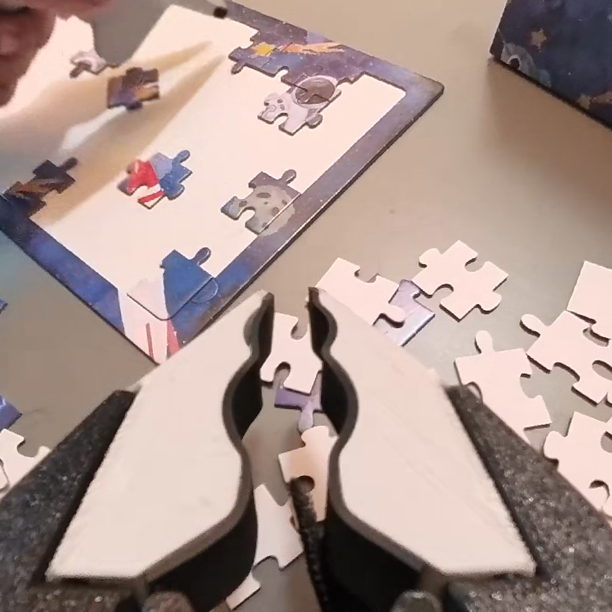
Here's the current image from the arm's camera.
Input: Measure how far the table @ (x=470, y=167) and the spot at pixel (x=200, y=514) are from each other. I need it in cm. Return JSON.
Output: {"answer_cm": 22.6}
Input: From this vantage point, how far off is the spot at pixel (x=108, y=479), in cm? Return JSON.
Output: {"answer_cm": 7.3}
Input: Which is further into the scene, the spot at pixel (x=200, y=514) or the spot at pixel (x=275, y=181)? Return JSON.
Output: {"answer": "spot at pixel (x=275, y=181)"}
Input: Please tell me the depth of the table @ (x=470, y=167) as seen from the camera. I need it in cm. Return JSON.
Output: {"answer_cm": 24.7}
